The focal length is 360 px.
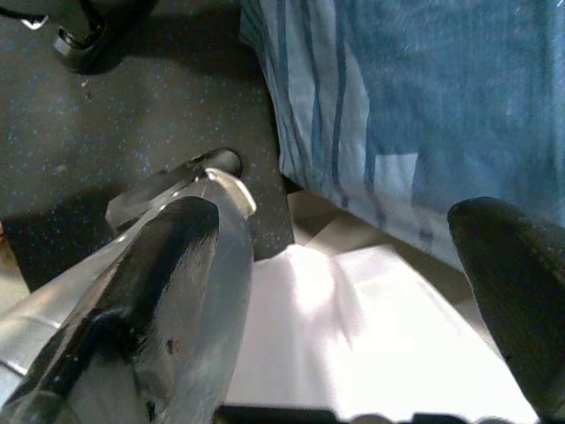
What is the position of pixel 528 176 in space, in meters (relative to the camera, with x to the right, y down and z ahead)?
(0.108, -0.014, 0.157)

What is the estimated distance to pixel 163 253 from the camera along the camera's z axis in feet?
0.22

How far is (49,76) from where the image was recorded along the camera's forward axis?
53.6 cm

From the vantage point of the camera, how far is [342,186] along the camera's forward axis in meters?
0.32

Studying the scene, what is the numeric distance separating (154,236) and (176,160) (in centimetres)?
53.8

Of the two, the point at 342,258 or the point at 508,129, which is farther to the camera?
the point at 342,258

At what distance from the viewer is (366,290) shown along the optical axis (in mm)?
285

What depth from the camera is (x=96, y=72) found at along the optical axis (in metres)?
0.54

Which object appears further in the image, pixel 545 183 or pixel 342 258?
pixel 342 258

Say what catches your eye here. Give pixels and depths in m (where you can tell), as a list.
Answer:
- dark speckled floor [158,98]: 0.559 m
- white sheet [353,344]

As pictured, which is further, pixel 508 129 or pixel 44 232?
pixel 44 232

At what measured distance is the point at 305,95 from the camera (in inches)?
12.92

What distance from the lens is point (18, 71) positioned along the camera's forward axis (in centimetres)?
53.1

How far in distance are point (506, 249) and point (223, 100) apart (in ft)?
1.80

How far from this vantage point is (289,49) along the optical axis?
1.035 feet

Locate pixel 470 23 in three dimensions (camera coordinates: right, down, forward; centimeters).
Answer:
(8.0, -8.0, 15.3)

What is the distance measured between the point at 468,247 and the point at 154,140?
0.56 m

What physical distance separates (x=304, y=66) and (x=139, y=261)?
284mm
